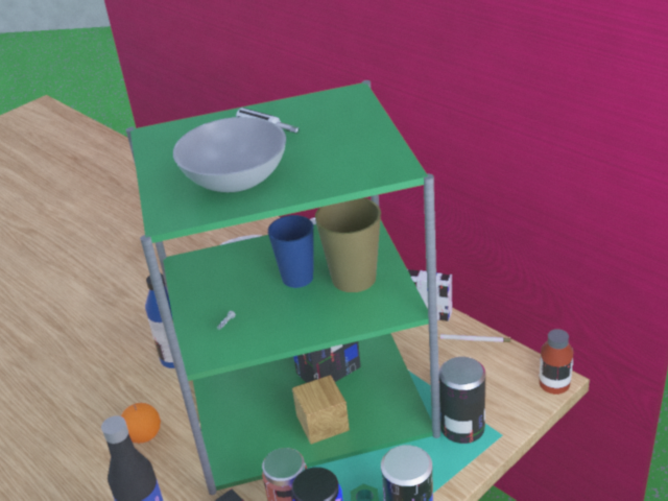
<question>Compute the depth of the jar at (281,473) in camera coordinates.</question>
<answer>1.20 metres</answer>
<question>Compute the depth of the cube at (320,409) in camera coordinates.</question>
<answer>1.32 metres</answer>
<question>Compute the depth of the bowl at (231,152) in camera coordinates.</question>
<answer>1.15 metres</answer>
